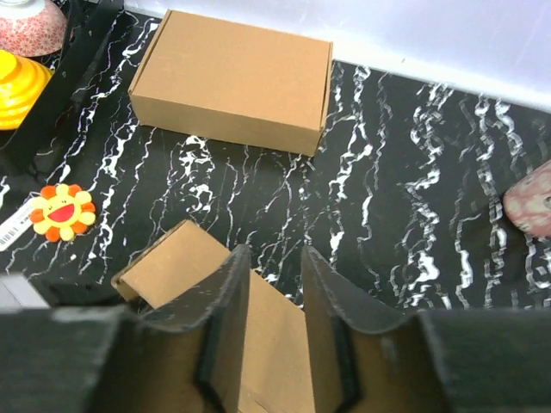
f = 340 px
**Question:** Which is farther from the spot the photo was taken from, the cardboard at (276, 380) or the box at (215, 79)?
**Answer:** The box is further away.

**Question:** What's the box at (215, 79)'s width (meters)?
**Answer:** 0.264 meters or so.

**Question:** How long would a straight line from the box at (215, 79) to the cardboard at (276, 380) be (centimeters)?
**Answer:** My estimate is 39.4 centimeters.

